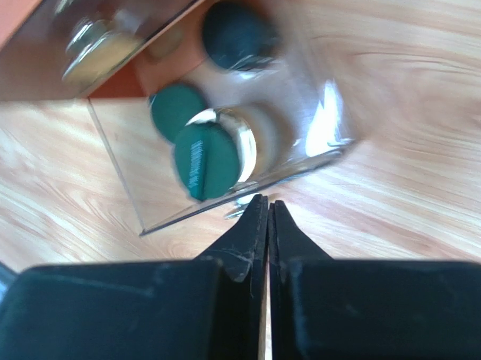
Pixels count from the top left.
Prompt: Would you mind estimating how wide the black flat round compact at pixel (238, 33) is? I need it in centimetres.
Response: 5.5 centimetres

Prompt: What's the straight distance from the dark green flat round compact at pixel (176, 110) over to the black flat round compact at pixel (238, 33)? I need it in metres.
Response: 0.094 metres

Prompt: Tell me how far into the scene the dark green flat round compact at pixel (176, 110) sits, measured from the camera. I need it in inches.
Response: 11.3 inches

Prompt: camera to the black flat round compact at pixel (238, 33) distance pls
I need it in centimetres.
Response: 22.6 centimetres

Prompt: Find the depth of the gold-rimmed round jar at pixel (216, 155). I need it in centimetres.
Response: 21.6 centimetres

